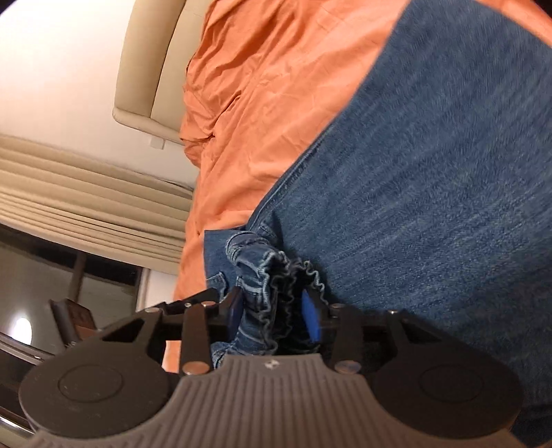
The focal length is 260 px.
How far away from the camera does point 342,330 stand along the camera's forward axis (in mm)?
76

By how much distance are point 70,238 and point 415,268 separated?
1598mm

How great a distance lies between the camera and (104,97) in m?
1.071

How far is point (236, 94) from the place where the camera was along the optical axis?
587mm

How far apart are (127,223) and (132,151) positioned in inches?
19.27

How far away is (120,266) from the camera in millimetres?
1577

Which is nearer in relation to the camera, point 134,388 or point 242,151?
point 134,388

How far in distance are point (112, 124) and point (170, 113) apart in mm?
505

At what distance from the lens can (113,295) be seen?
5.308 feet

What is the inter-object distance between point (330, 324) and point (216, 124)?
2.268ft

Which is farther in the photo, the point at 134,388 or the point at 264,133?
the point at 264,133

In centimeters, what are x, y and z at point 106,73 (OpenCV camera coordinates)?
(-88.4, -83.8, 95.1)

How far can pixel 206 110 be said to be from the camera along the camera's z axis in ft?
2.445

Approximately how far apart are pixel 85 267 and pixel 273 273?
6.363ft

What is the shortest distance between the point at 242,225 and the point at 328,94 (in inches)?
7.90

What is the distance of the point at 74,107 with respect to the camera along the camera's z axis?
3.561 ft

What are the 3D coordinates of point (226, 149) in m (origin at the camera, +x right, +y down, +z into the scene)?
(-0.101, -0.176, 0.520)

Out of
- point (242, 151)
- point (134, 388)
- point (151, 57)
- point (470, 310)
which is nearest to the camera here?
point (134, 388)

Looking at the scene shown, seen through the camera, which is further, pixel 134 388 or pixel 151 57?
pixel 151 57

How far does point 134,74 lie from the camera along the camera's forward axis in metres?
0.908

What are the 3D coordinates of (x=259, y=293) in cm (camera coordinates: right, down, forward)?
(-0.7, 3.1, 13.0)

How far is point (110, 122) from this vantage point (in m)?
1.224

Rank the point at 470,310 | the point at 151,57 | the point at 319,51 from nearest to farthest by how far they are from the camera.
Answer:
1. the point at 470,310
2. the point at 319,51
3. the point at 151,57
